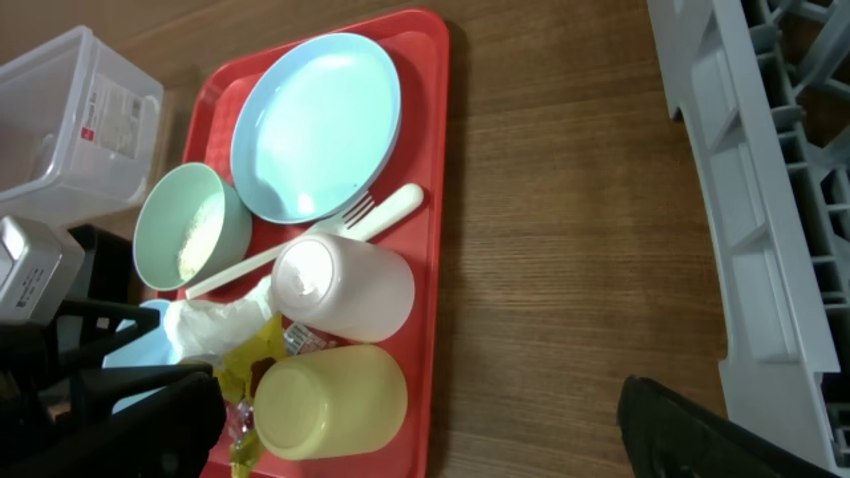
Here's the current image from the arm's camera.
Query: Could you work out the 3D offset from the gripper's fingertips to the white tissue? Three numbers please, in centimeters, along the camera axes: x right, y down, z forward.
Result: (-16.0, 3.1, 22.8)
